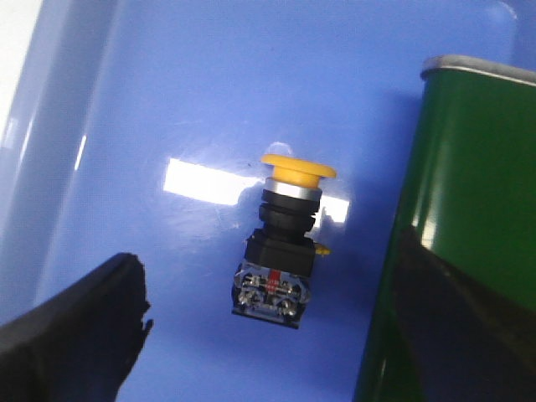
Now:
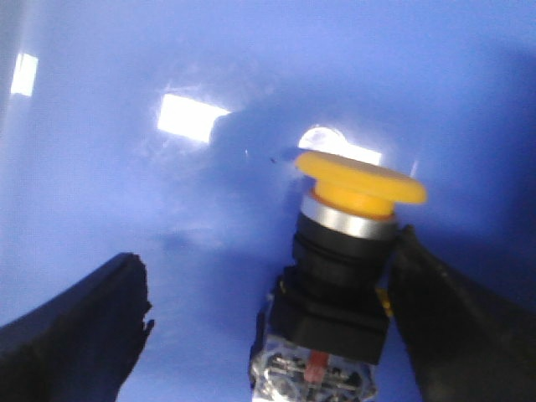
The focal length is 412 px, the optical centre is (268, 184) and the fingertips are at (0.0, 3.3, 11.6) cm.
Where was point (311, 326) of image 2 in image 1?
[268, 253]
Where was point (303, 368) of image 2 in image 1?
[265, 283]
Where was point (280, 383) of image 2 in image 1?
[251, 293]
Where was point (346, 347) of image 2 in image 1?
[290, 266]
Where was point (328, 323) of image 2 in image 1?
[279, 251]
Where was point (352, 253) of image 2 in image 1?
[293, 207]
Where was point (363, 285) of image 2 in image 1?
[301, 230]
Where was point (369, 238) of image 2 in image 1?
[304, 198]
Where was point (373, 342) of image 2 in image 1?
[307, 263]
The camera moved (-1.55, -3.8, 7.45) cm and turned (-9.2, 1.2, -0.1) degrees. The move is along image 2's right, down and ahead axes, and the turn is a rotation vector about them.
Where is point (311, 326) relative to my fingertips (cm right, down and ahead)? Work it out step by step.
In image 1: (268, 253)
Lens distortion: small
Without the rotation = (268, 253) rotated by (9.2, -1.2, 0.1) degrees = (259, 186)
Shift in y = 186 - 326 = -140 px
Pixels from centre = 186 - 184 = 2 px
Depth = (focal length * move down - pixels from centre * move ahead) / shift = (412 * (-3.8) - 2 * 7.45) / (-140) = (-1565.6 - 14.9) / (-140) = -1580.5 / (-140) = 11.3 cm
Right of the camera = (x - centre x) * depth / focal length = (311 - 268) * 11.3 / 412 = 1.2 cm
Down from the camera = (y - centre y) * depth / focal length = (326 - 184) * 11.3 / 412 = 3.9 cm
Offset = (right, down, depth) - fingertips = (1.2, 3.9, 11.3) - (0.0, 3.3, 11.6) = (1.2, 0.6, -0.3) cm
Between the fingers? yes
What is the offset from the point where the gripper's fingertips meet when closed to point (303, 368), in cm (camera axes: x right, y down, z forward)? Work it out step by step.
In image 1: (265, 283)
Lens distortion: small
Without the rotation = (265, 283) rotated by (9.2, -1.2, 0.1) degrees = (256, 215)
Shift in y = 215 - 368 = -153 px
Pixels from centre = 215 - 184 = 31 px
Depth = (focal length * move down - pixels from centre * move ahead) / shift = (412 * (-3.8) - 31 * 7.45) / (-153) = (-1565.6 - 230.95) / (-153) = -1796.55 / (-153) = 11.7 cm
Right of the camera = (x - centre x) * depth / focal length = (303 - 268) * 11.7 / 412 = 1.0 cm
Down from the camera = (y - centre y) * depth / focal length = (368 - 184) * 11.7 / 412 = 5.2 cm
Offset = (right, down, depth) - fingertips = (1.0, 5.2, 11.7) - (0.0, 3.3, 11.6) = (1.0, 1.9, 0.1) cm
Between the fingers? no
